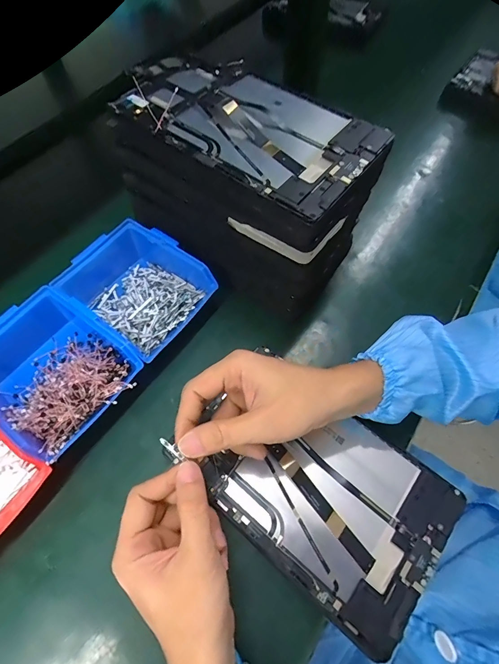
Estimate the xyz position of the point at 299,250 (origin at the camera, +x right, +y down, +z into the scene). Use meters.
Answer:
(0.044, -0.072, 0.312)

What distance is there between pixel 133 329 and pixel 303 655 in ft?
1.112

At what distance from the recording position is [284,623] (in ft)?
0.976

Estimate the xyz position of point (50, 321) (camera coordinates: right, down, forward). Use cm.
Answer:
(-22.8, -1.3, 40.5)

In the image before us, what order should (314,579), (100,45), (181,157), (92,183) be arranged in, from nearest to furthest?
(314,579), (181,157), (92,183), (100,45)

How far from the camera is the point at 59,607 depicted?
0.302 m

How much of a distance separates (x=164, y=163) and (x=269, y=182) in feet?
0.370

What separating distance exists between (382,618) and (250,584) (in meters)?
0.110

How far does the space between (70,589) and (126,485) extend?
0.296 feet

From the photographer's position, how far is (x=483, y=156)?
1.981 feet

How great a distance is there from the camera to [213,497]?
31.6cm

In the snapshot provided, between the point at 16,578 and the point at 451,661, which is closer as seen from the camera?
the point at 451,661

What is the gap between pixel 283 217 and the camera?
0.290 m

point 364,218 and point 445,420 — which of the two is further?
point 364,218

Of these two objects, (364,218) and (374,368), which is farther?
(364,218)

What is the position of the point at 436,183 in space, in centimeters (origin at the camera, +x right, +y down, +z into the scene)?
(29.5, -23.5, 55.5)

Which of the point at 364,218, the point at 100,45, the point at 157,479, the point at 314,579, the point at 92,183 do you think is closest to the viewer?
the point at 157,479

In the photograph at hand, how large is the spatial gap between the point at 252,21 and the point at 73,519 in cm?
105.4

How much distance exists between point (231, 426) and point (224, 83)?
1.149ft

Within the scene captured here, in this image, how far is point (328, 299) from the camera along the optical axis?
1.451 ft

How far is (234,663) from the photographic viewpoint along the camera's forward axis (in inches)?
9.47

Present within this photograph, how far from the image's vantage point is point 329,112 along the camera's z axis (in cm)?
35.8

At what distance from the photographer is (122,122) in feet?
1.113
